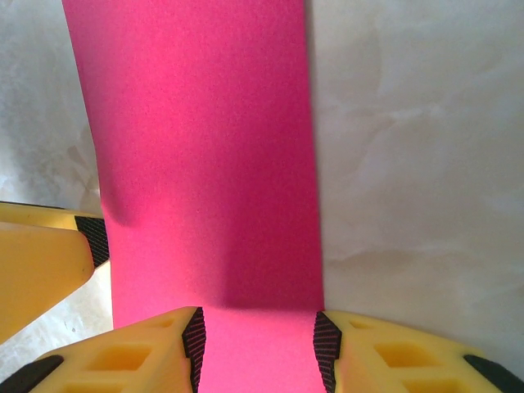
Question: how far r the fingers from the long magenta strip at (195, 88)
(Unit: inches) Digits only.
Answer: 2.8

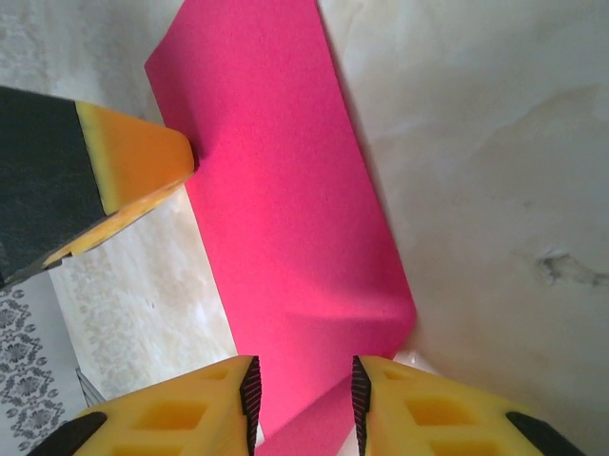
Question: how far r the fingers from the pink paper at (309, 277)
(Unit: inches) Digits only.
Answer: 1.3

